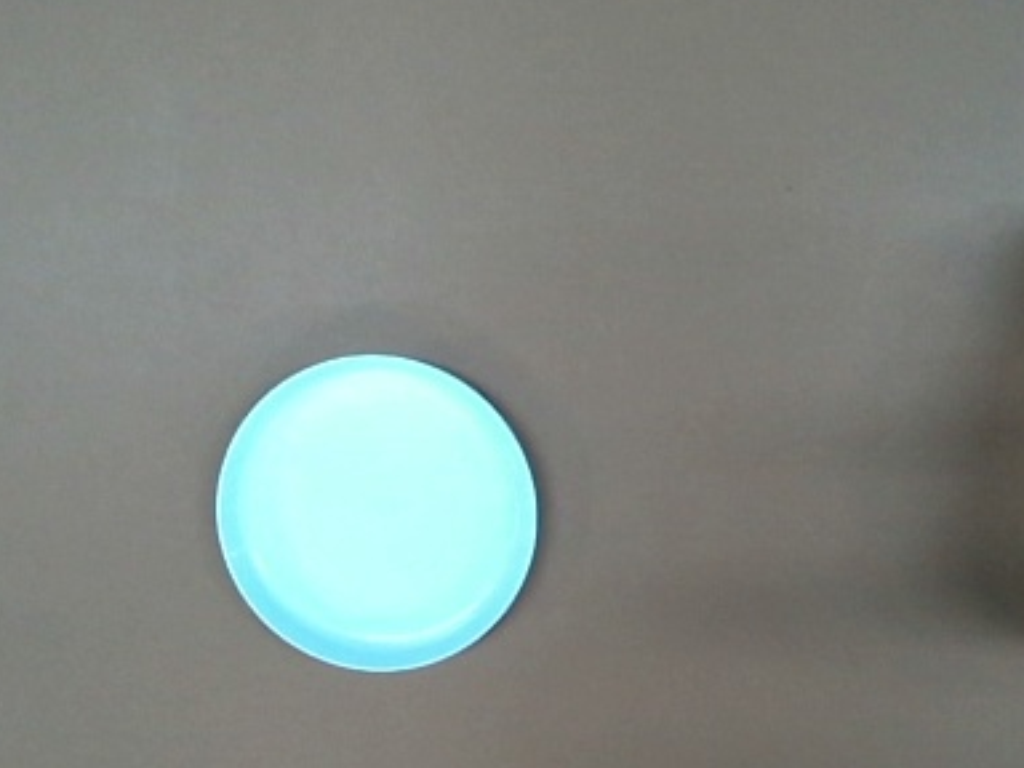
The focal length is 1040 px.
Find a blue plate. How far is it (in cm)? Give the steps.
Pixel: (377, 510)
Edges: (217, 513), (537, 513)
Size in the image = 537 - 217 = 320 px
True size ~ 18.7 cm
Distance from the camera = focal length * true size / size in the image = 1040 * 18.7 / 320 = 60.8 cm
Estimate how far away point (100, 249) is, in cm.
59.1
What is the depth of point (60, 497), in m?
0.618
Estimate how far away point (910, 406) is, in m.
0.599
